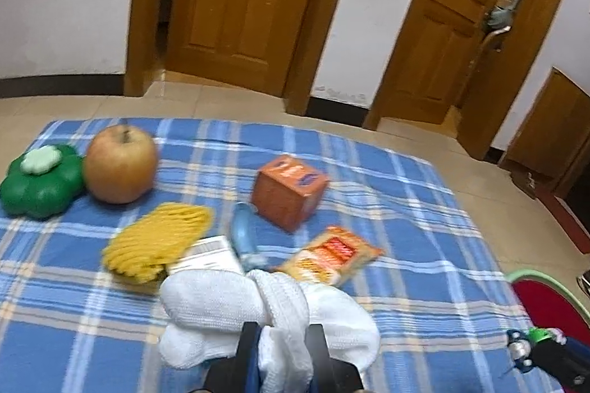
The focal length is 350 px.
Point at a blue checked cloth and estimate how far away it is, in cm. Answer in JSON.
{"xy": [33, 343], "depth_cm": 17.3}
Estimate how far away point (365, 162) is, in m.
0.424
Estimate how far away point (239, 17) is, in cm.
162.6
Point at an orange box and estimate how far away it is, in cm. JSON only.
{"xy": [289, 188], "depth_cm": 27.7}
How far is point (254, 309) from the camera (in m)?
0.133
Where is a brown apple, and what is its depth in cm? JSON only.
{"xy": [121, 158], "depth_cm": 24.6}
